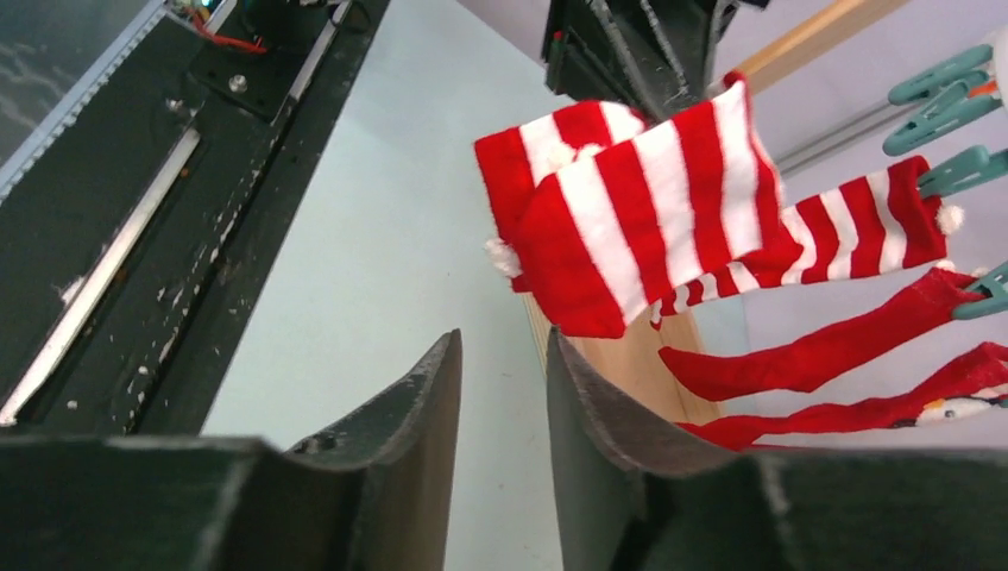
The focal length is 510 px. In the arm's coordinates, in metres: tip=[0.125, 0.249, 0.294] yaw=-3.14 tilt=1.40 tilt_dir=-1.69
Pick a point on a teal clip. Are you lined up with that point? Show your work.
Teal clip: pixel (968, 312)
Spot straight below the gripper: (253, 458)
Gap right in the picture ≈ 0.294 m
Gap up in the picture ≈ 0.069 m
Picture right, in the arm's axes = (cos(yaw), sin(yaw)) = (cos(-3.14), sin(-3.14)) = (-1.000, -0.002)
Picture up, in the arm's axes = (-sin(yaw), cos(yaw)) = (0.002, -1.000)
Move = gap right * picture right + gap up * picture up = 0.294 * (-1.000, -0.002) + 0.069 * (0.002, -1.000) = (-0.294, -0.070) m
Goal = tip + move = (0.125, 0.249) + (-0.294, -0.070) = (-0.169, 0.179) m
Distance to move = sqrt((-0.294)^2 + (-0.070)^2) = 0.302 m
Lined up (within 0.02 m)? 0.302 >= 0.02, so no
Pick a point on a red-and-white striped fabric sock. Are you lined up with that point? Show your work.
Red-and-white striped fabric sock: pixel (660, 207)
Spot straight below the gripper: (253, 458)
Gap right in the picture ≈ 0.056 m
Gap up in the picture ≈ 0.060 m
Picture right, in the arm's axes = (cos(yaw), sin(yaw)) = (cos(-3.14), sin(-3.14)) = (-1.000, -0.002)
Picture up, in the arm's axes = (-sin(yaw), cos(yaw)) = (0.002, -1.000)
Move = gap right * picture right + gap up * picture up = 0.056 * (-1.000, -0.002) + 0.060 * (0.002, -1.000) = (-0.056, -0.060) m
Goal = tip + move = (0.125, 0.249) + (-0.056, -0.060) = (0.069, 0.189) m
Distance to move = sqrt((-0.056)^2 + (-0.060)^2) = 0.082 m
Lined up (within 0.02 m)? 0.082 >= 0.02, so no
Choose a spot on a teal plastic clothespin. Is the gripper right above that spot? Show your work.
Teal plastic clothespin: pixel (957, 70)
Spot straight below the gripper: (253, 458)
Gap right in the picture ≈ 0.307 m
Gap up in the picture ≈ 0.237 m
Picture right, in the arm's axes = (cos(yaw), sin(yaw)) = (cos(-3.14), sin(-3.14)) = (-1.000, -0.002)
Picture up, in the arm's axes = (-sin(yaw), cos(yaw)) = (0.002, -1.000)
Move = gap right * picture right + gap up * picture up = 0.307 * (-1.000, -0.002) + 0.237 * (0.002, -1.000) = (-0.307, -0.238) m
Goal = tip + move = (0.125, 0.249) + (-0.307, -0.238) = (-0.182, 0.011) m
Distance to move = sqrt((-0.307)^2 + (-0.238)^2) = 0.388 m
Lined up (within 0.02 m)? 0.388 >= 0.02, so no
